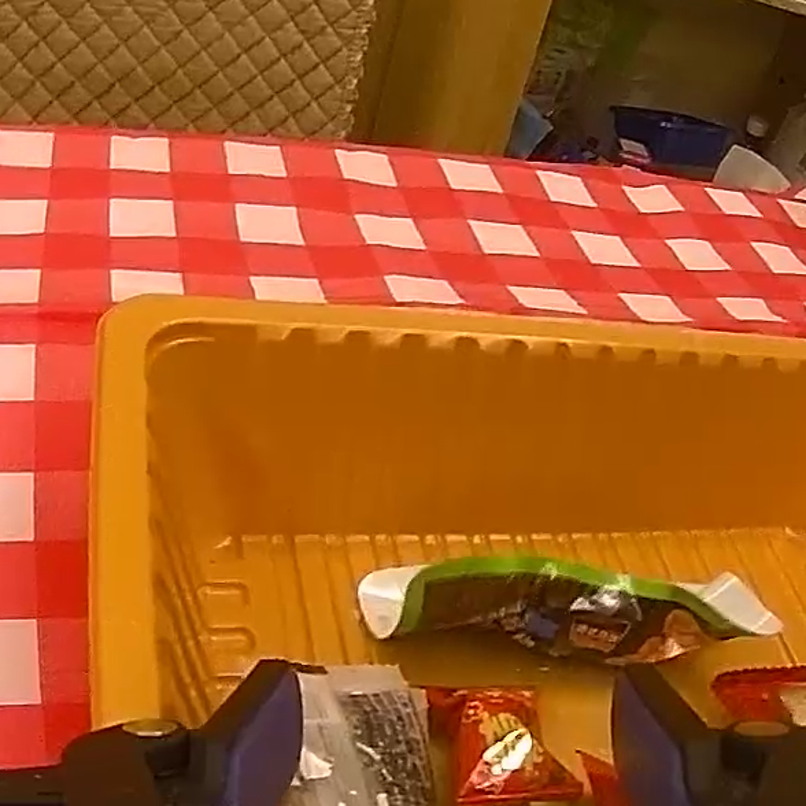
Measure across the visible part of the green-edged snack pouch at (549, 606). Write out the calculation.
Physical span: about 12.3 cm
Endpoints: (358, 589), (780, 627)
Span in pixels = sqrt((780 - 358)^2 + (627 - 589)^2) = 424 px
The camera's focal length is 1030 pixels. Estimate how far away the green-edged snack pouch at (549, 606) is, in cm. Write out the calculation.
Distance = focal length * physical span / span in pixels = 1030 * 12.3 / 424 = 29.9 cm
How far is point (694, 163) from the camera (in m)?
1.252
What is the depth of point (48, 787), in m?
0.090
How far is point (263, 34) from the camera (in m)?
1.013
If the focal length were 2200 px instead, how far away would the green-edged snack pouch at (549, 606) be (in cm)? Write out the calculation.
Distance = focal length * physical span / span in pixels = 2200 * 12.3 / 424 = 63.8 cm
